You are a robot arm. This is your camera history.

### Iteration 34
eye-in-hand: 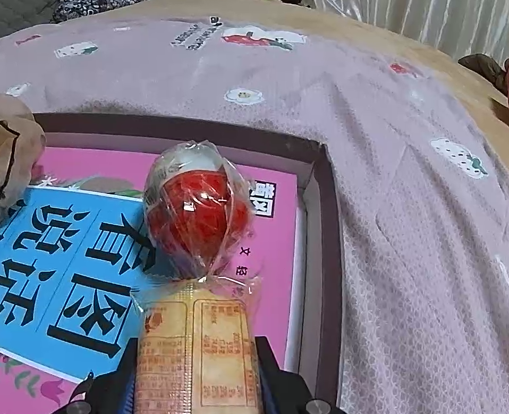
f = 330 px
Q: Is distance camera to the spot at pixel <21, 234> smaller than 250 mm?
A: yes
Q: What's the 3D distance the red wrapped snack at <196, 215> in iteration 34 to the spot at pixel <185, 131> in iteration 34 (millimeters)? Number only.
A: 106
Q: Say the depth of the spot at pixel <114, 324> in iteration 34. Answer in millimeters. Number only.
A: 131

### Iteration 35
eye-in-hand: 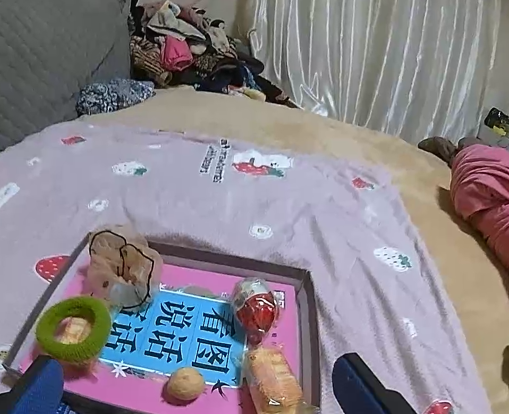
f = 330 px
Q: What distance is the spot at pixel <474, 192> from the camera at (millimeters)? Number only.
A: 709
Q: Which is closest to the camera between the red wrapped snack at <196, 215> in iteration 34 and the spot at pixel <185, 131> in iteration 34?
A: red wrapped snack at <196, 215> in iteration 34
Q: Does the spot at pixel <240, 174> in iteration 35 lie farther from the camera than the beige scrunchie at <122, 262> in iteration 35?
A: yes

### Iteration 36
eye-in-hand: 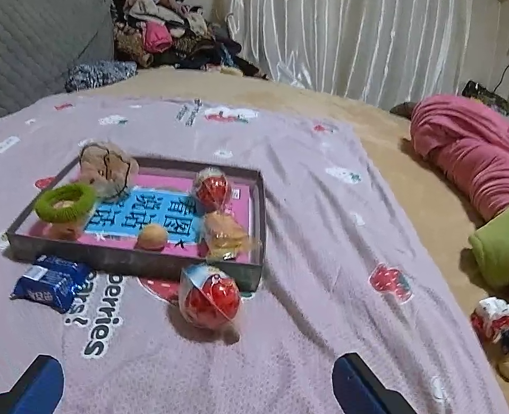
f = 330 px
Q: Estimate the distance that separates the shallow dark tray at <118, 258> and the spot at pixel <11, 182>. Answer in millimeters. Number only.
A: 303
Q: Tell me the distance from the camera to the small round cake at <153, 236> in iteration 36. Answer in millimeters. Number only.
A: 343
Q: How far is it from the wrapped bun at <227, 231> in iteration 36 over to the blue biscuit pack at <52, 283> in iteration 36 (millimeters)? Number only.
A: 187
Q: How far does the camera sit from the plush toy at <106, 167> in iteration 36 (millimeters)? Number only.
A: 450
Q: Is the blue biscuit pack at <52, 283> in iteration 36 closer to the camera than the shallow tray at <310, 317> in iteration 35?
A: yes
